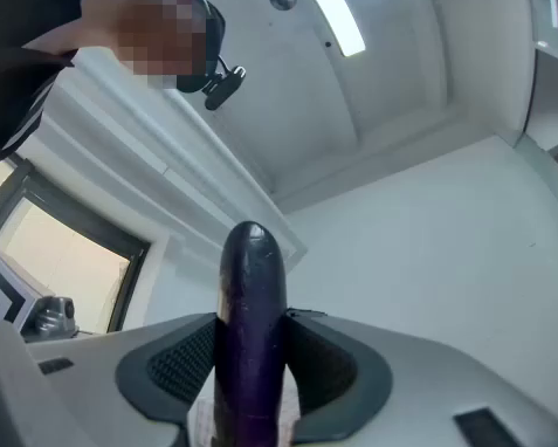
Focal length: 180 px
Operator: is there a dark purple eggplant here
Robot: yes
Operator: What's the distance from my viewpoint to the spot at pixel (262,139)? Reply in plain English.
Robot: I'd estimate 7.4 feet.
